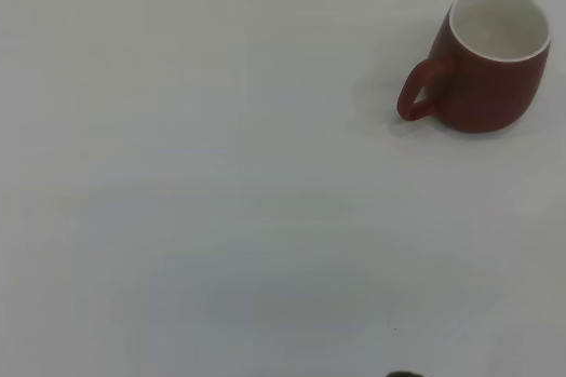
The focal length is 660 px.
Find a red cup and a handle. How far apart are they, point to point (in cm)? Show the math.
Red cup: at (480, 76), depth ≈ 48.1 cm
Handle: at (429, 70), depth ≈ 49.0 cm
Difference across the image ≈ 3.6 cm
Depth difference = 49.0 - 48.1 = 0.9 cm
Straight-line distance = sqrt(difference across the image^2 + depth difference^2) = sqrt(3.6^2 + 0.9^2) = 3.7 cm
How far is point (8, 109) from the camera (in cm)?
56.4
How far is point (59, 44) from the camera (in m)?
0.595
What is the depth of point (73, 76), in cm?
58.0
